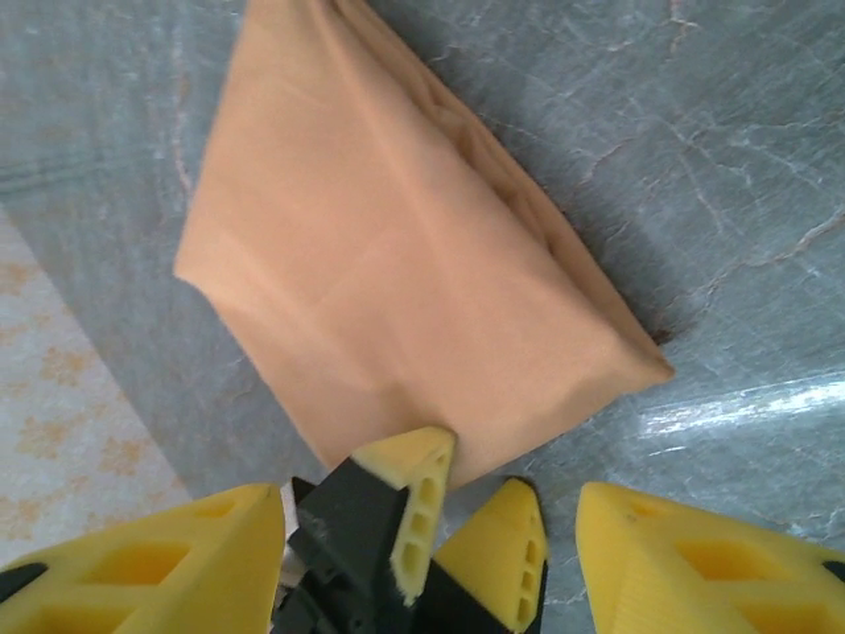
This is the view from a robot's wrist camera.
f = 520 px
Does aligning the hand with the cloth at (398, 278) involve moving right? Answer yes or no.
no
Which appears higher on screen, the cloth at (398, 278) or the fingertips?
The cloth at (398, 278).
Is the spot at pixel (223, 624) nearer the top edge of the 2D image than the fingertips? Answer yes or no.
No.
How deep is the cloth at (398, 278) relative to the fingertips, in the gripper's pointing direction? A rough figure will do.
12 centimeters forward.
